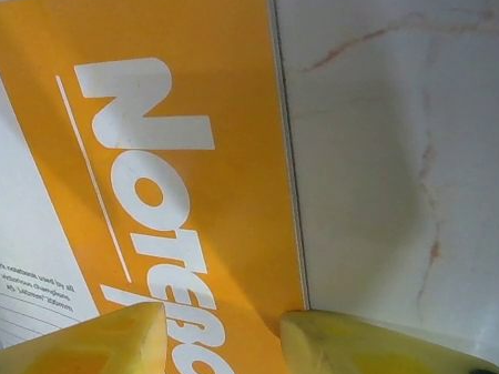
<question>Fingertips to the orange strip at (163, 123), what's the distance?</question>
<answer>around 4.6 cm</answer>
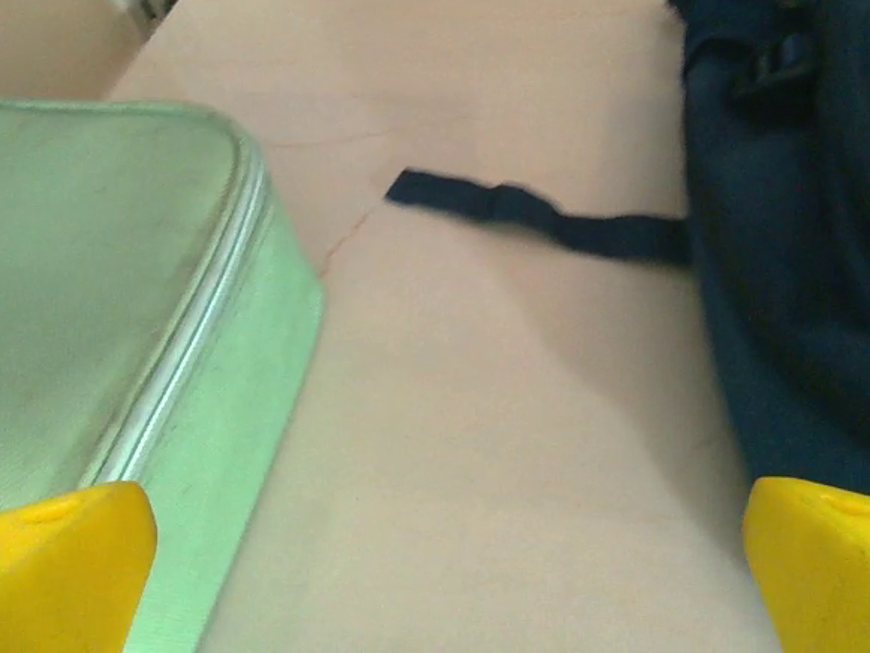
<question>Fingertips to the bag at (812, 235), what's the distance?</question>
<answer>around 17.2 cm</answer>
